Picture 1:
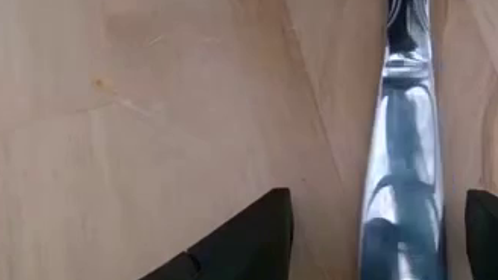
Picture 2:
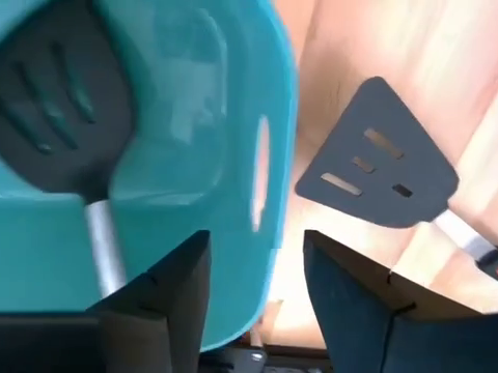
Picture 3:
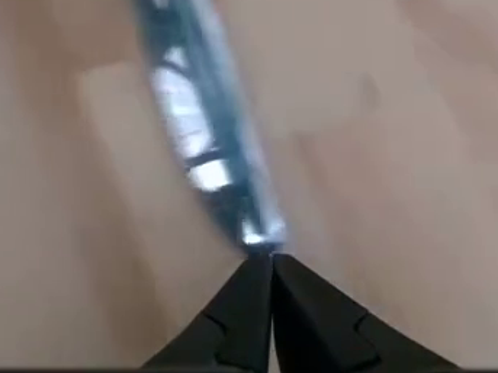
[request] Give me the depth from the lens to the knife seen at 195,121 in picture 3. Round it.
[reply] 12 cm, roughly.
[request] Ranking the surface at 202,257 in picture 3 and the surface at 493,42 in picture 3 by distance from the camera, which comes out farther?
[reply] The surface at 493,42 in picture 3, by depth.
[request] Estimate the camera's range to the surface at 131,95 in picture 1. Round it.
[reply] Depth: 11 cm.
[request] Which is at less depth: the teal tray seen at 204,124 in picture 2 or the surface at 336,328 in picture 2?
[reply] Should be the surface at 336,328 in picture 2.
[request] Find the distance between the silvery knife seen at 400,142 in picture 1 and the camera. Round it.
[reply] Somewhere near 9 cm.
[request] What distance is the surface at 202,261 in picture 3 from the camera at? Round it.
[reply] Depth: 12 cm.
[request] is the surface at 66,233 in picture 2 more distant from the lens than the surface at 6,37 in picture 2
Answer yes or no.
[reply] Yes.
